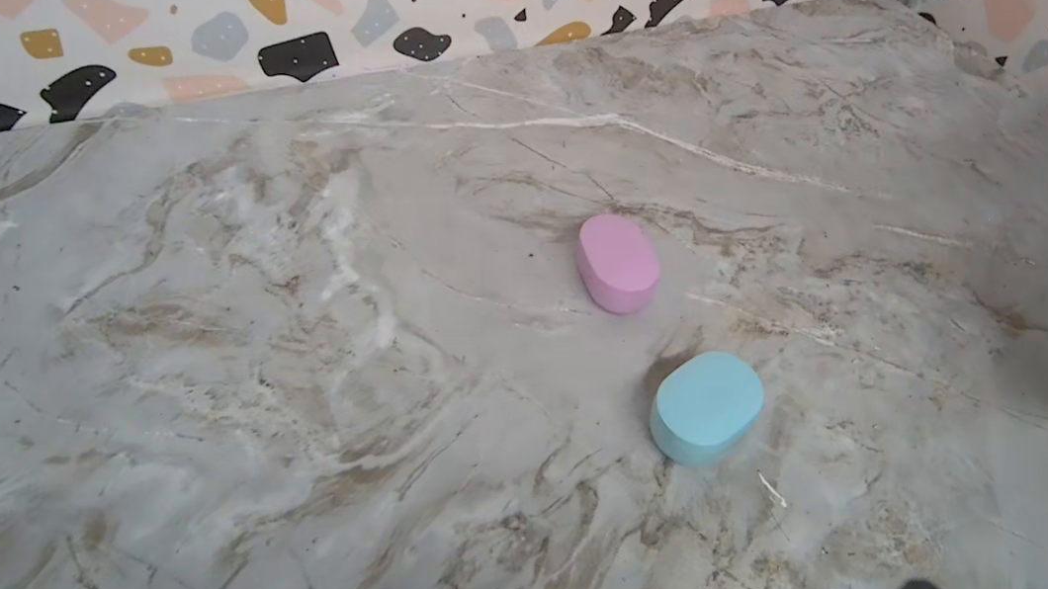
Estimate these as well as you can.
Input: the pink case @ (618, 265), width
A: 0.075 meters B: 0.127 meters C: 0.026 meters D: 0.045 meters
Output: D
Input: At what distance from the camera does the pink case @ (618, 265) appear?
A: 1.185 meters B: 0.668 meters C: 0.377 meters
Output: C
